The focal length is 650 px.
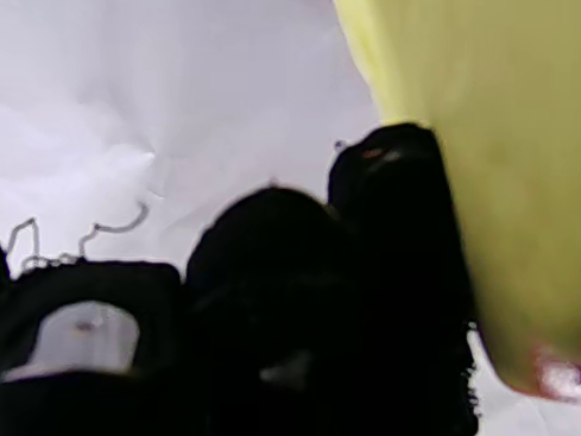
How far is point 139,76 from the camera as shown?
644 millimetres

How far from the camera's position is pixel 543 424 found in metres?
0.692

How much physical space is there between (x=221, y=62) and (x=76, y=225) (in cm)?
22.1

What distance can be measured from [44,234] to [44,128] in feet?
0.345

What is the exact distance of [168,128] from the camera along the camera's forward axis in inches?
26.22

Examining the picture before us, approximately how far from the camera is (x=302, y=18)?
0.647 meters

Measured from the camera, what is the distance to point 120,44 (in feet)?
2.066

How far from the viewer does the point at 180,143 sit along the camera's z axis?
67.2 centimetres

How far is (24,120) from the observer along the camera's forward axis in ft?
1.934

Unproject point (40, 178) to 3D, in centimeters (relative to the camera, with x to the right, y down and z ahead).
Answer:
(-24.3, -3.8, 61.2)

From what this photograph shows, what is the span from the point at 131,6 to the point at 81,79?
87 millimetres

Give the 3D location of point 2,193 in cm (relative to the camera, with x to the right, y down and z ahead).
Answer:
(-27.3, -2.4, 59.5)

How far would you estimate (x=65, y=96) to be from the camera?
23.99 inches

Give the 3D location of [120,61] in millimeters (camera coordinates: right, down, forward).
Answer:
(-169, -155, 633)

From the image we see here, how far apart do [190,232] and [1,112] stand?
0.734 feet

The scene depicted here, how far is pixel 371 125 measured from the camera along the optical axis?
0.655 m

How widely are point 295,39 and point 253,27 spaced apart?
0.043 metres
